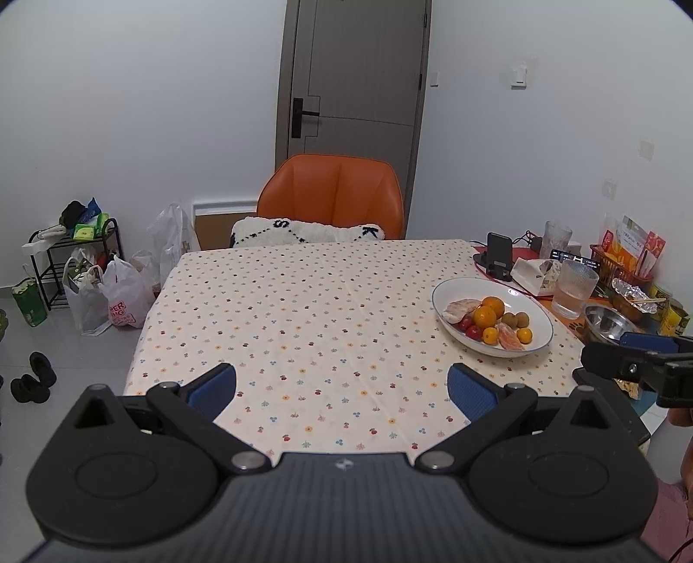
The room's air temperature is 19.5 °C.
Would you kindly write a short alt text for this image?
A robot gripper faces a cloth-covered table with a dish of fruit and a chair behind it.
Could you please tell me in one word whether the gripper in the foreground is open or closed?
Open
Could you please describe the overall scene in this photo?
A table with a patterned cloth stands in a room with pale walls, with an orange-brown chair behind it and a grey door in the background. A white dish of fruit sits on the right side of the table, near glasses and assorted small items. Plastic bags and a small black rack are on the floor to the left, and dark gripper parts fill the foreground.
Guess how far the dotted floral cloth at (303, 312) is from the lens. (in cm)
Estimated at 49.5cm.
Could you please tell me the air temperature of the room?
19.5 °C
